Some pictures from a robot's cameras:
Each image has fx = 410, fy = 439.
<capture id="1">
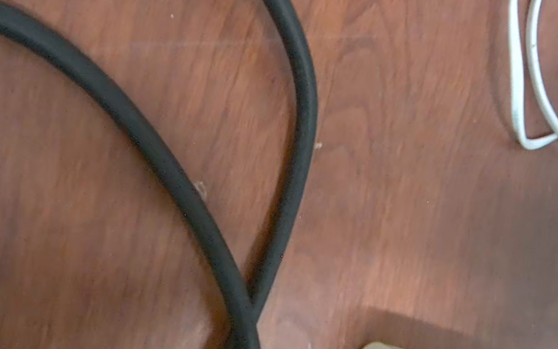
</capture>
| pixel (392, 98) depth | 15 cm. |
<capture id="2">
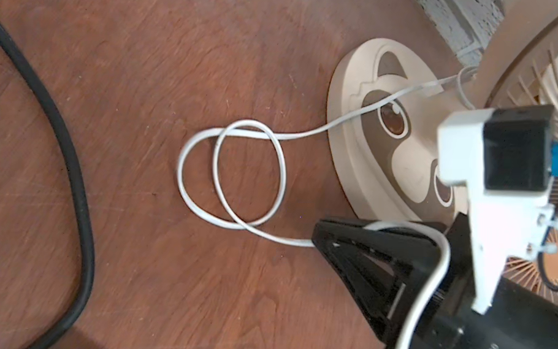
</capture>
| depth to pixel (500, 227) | 20 cm. |
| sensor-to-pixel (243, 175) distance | 30 cm. |
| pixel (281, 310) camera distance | 30 cm. |
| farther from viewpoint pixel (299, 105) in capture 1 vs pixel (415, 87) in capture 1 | Pixel (415, 87) in capture 1. |
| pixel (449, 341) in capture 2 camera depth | 21 cm. |
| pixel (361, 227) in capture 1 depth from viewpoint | 15 cm. |
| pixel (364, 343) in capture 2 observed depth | 34 cm. |
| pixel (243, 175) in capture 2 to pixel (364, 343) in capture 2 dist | 17 cm. |
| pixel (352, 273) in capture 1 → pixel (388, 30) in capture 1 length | 8 cm. |
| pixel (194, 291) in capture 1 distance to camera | 12 cm. |
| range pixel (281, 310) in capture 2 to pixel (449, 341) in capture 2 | 12 cm. |
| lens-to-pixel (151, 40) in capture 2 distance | 28 cm. |
